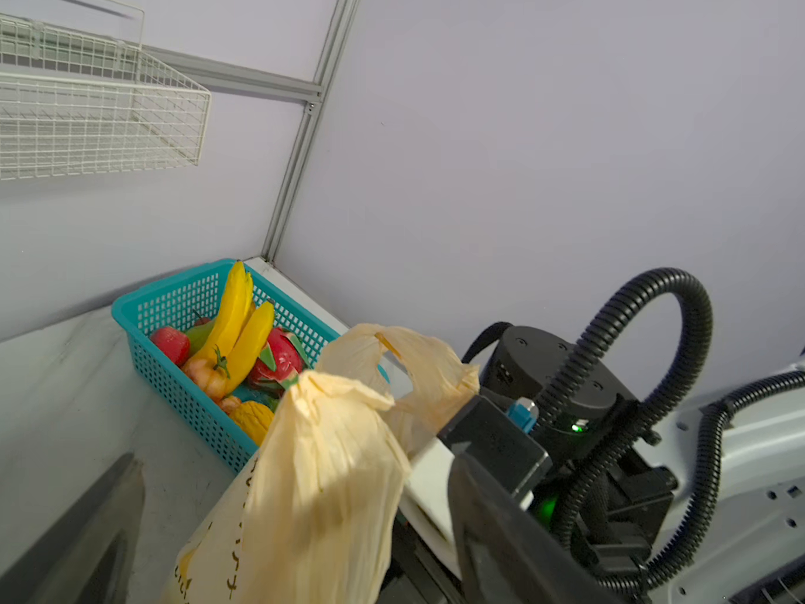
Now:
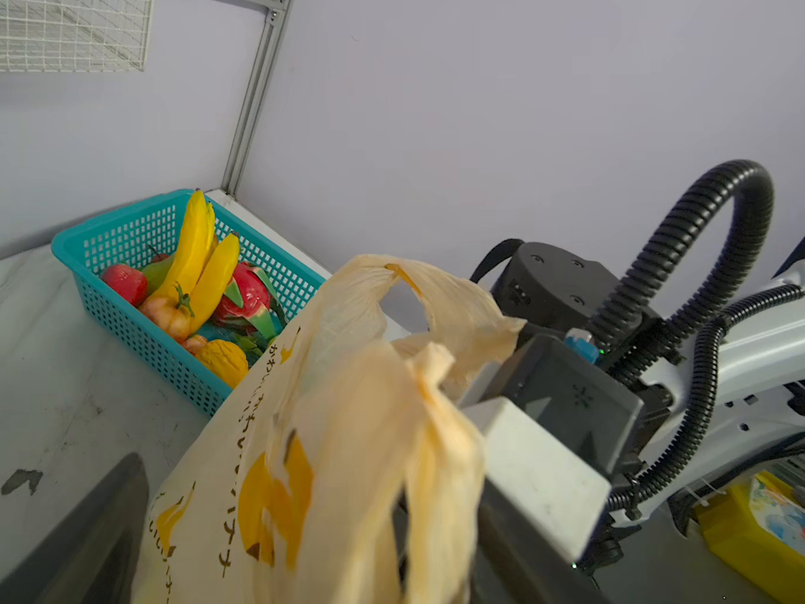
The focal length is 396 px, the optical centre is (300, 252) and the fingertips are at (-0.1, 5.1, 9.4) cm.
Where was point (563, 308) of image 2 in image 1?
[535, 386]
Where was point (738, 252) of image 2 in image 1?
[692, 344]
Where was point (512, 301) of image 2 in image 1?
[498, 379]
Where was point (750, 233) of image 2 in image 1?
[698, 328]
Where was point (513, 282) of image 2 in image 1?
[499, 362]
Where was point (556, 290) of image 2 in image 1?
[531, 369]
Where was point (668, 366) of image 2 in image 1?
[657, 448]
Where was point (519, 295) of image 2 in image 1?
[503, 374]
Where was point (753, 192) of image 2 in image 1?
[687, 293]
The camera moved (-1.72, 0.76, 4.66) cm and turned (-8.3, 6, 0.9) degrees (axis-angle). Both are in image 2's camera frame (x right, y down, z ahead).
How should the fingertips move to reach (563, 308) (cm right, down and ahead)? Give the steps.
Same point in image 1: (535, 386)
Lens distortion: small
With the camera's turn undone = (535, 386) rotated by (8.3, -6, -0.9) degrees = (476, 316)
Shift in x = 476 − 563 = -87 px
Pixels from centre = 476 − 300 = 176 px
Depth = (focal length × move right − pixels from centre × move ahead) ÷ shift = (396 × (-1.72) − 176 × 4.66) ÷ (-87) = (-681.12 − 820.16) ÷ (-87) = -1501.28 ÷ (-87) = 17.3 cm
Right of the camera ≈ 11.6 cm
Down from the camera ≈ 2.3 cm
From the fingertips = (right, down, depth) − fingertips = (11.6, 2.3, 17.3) − (-0.1, 5.1, 9.4) = (11.7, -2.8, 7.9) cm
Between the fingers? no
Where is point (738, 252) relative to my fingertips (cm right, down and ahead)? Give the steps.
Same point in image 1: (692, 344)
Lens distortion: small
With the camera's turn undone = (692, 344) rotated by (8.3, -6, -0.9) degrees = (612, 275)
Shift in x = 612 − 738 = -126 px
Pixels from centre = 612 − 300 = 312 px
Depth = (focal length × move right − pixels from centre × move ahead) ÷ shift = (396 × (-1.72) − 312 × 4.66) ÷ (-126) = (-681.12 − 1453.92) ÷ (-126) = -2135.04 ÷ (-126) = 16.9 cm
Right of the camera = (x − centre x) × depth ÷ focal length = (738 − 300) × 16.9 ÷ 396 = 18.7 cm
Down from the camera = (y − centre y) × depth ÷ focal length = (252 − 252) × 16.9 ÷ 396 = 0.0 cm
From the fingertips = (right, down, depth) − fingertips = (18.7, 0.0, 16.9) − (-0.1, 5.1, 9.4) = (18.8, -5.1, 7.5) cm
Between the fingers? no
